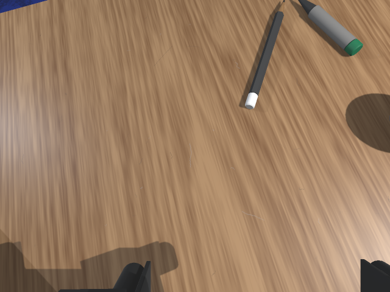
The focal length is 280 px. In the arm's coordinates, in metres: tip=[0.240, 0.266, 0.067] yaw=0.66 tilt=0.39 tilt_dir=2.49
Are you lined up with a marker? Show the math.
Marker: pixel (332, 28)
Going straight down, the gripper lands at: (239, 266)
Gap right in the picture ≈ 0.107 m
Gap up in the picture ≈ 0.223 m
Picture right, in the arm's axes = (cos(yaw), sin(yaw)) = (cos(0.66), sin(0.66)) = (0.790, 0.613)
Picture up, in the arm's axes = (-sin(yaw), cos(yaw)) = (-0.613, 0.790)
Move = gap right · picture right + gap up · picture up = 0.107 · (0.790, 0.613) + 0.223 · (-0.613, 0.790) = (-0.052, 0.242) m
New position = tip + move = (0.240, 0.266) + (-0.052, 0.242) = (0.188, 0.508) m
Length of the move = √((-0.052)² + 0.242²) = 0.248 m
Lined up (within 0.02 m)? 0.248 ≥ 0.02, so no
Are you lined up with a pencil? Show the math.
Pencil: pixel (265, 58)
Going straight down, the gripper lands at: (239, 266)
Gap right in the picture ≈ 0.038 m
Gap up in the picture ≈ 0.194 m
Picture right, in the arm's axes = (cos(yaw), sin(yaw)) = (cos(0.66), sin(0.66)) = (0.790, 0.613)
Picture up, in the arm's axes = (-sin(yaw), cos(yaw)) = (-0.613, 0.790)
Move = gap right · picture right + gap up · picture up = 0.038 · (0.790, 0.613) + 0.194 · (-0.613, 0.790) = (-0.089, 0.177) m
New position = tip + move = (0.240, 0.266) + (-0.089, 0.177) = (0.151, 0.443) m
Length of the move = √((-0.089)² + 0.177²) = 0.198 m
Lined up (within 0.02 m)? 0.198 ≥ 0.02, so no
